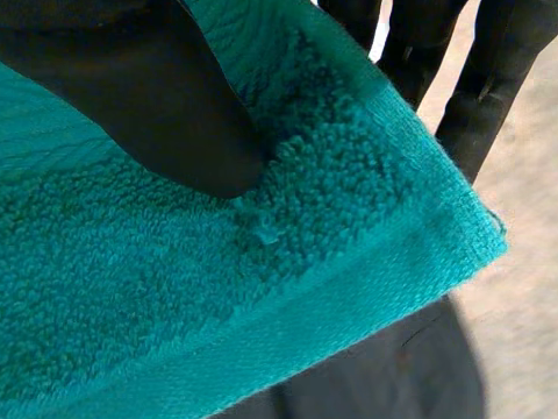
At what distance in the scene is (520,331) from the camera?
1.879ft

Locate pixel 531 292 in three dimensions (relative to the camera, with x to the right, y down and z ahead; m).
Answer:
(0.313, 0.103, 0.555)

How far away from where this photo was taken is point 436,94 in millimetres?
564

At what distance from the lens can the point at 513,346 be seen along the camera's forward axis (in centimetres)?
58.1

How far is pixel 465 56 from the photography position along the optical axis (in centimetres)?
53.5

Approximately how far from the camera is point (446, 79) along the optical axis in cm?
55.3

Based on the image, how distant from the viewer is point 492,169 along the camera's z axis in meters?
0.549

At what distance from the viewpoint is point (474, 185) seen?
563 millimetres

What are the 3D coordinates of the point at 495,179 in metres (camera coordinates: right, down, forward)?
(0.262, -0.036, 0.548)

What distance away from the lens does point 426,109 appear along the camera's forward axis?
0.577m

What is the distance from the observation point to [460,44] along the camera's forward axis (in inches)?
21.04
